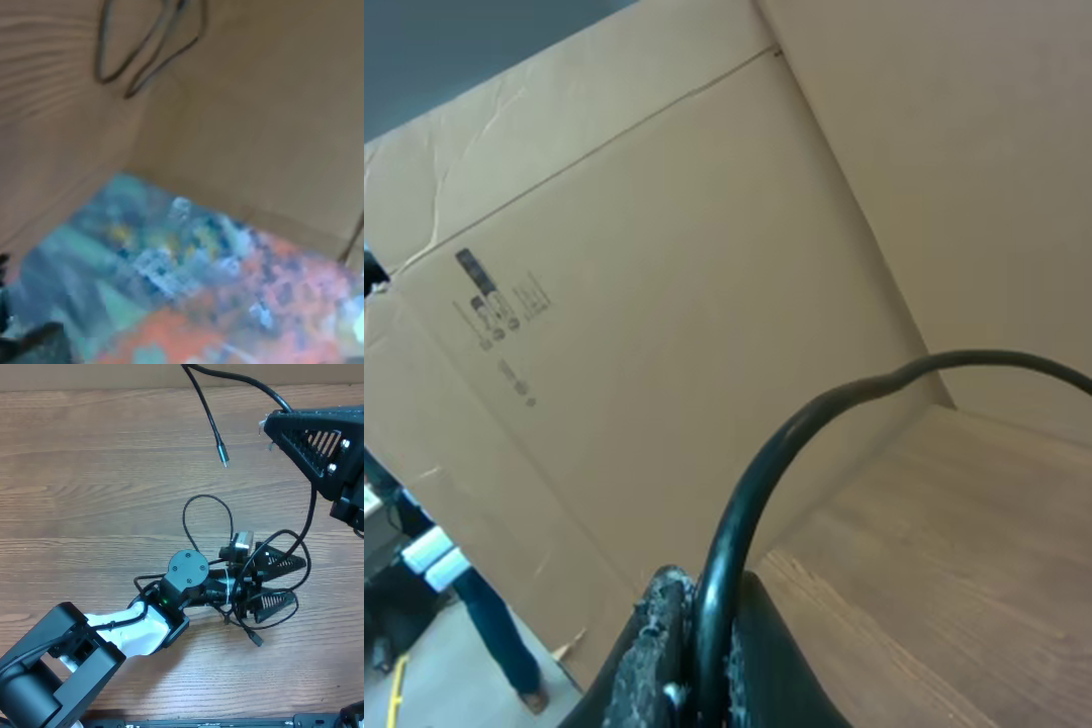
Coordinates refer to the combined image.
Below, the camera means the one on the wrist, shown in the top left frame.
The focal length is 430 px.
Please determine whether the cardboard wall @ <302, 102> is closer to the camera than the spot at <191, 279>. Yes.
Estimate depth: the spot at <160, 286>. About 91.3 centimetres.
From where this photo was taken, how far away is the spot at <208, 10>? About 69.3 centimetres.
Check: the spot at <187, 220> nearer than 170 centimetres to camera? Yes.
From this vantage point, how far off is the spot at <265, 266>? About 84.3 centimetres.
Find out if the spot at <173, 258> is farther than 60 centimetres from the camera Yes.
